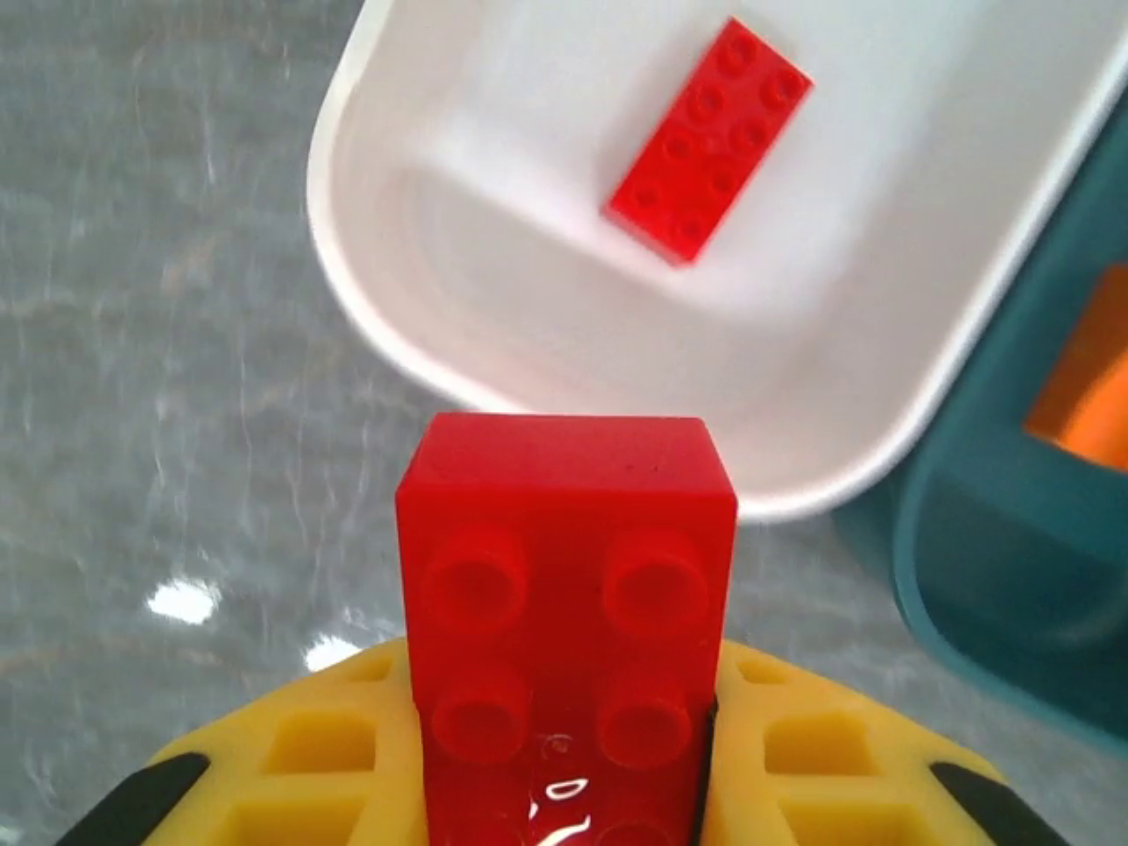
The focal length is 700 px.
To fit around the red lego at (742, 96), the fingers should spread 31mm.
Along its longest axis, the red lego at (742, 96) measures 65mm.
